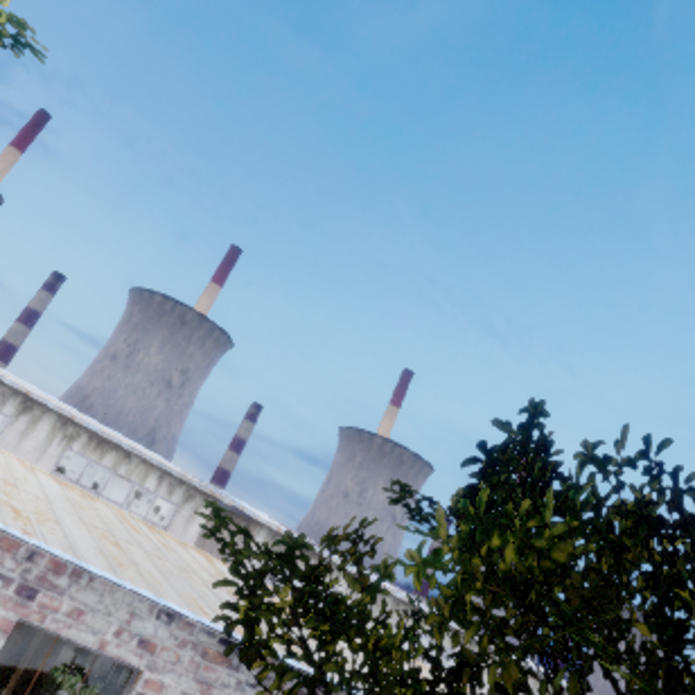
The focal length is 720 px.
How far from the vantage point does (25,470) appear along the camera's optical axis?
44.9ft

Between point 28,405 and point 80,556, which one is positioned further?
point 28,405

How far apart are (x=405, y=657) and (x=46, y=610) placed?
4652 mm

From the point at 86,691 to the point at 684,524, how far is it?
28.5 m

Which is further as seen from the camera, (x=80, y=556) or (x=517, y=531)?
(x=80, y=556)

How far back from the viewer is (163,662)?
397 inches

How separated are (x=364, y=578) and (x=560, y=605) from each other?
1.79 metres

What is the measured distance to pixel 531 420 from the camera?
23.7 feet

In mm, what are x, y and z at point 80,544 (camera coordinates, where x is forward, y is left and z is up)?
(10365, 3553, -2470)

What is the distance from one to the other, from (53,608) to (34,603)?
0.72ft

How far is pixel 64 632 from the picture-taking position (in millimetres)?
9439

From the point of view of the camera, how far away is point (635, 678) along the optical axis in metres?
5.35

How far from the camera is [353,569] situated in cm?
3749

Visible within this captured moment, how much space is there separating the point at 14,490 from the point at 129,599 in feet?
9.36

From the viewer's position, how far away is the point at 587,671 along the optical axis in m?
6.01

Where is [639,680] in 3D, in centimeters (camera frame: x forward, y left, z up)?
(537, -198, -214)

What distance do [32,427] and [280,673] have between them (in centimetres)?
2566

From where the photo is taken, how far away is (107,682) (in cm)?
2185

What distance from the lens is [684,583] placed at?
16.9 feet

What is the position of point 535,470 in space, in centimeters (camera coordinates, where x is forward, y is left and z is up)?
(744, -186, -111)

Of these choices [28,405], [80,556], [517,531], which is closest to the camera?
[517,531]

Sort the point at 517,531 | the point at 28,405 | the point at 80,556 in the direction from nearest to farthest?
the point at 517,531
the point at 80,556
the point at 28,405
